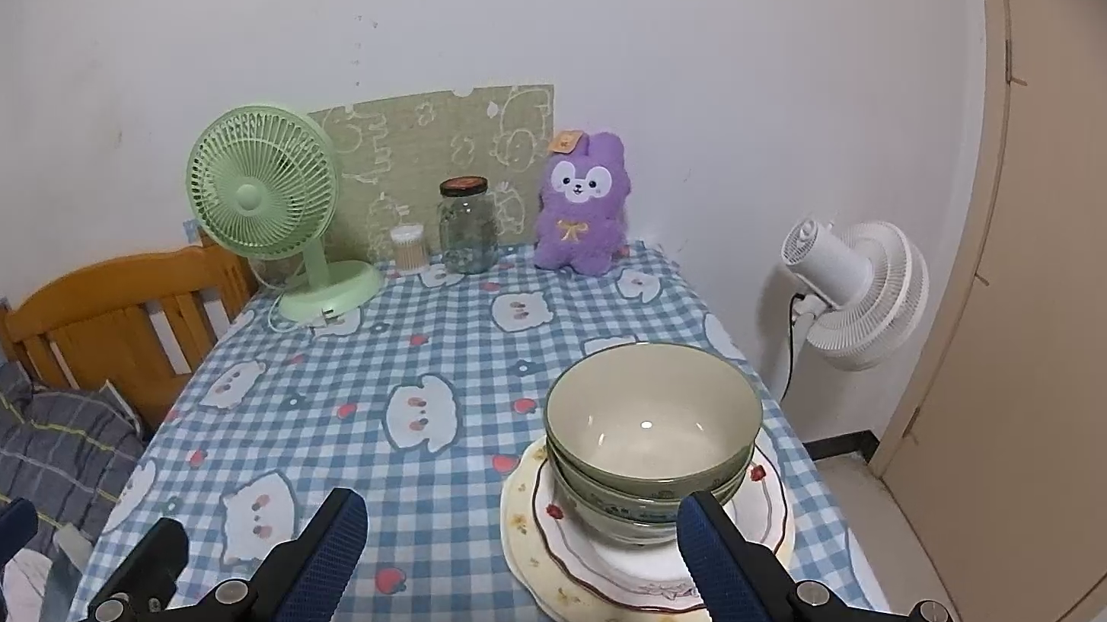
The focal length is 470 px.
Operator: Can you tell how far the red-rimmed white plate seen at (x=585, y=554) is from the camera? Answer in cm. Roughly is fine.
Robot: about 28 centimeters
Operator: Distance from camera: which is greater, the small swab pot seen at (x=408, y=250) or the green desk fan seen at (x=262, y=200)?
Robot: the small swab pot
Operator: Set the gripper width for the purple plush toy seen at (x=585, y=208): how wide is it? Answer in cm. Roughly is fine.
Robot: about 13 centimeters
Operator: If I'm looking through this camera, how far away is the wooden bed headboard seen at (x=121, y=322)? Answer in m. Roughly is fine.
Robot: about 0.74 meters
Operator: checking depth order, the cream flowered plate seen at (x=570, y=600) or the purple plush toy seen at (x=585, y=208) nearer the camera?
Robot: the cream flowered plate
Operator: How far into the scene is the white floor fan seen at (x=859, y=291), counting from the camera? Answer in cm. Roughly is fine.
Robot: about 64 centimeters
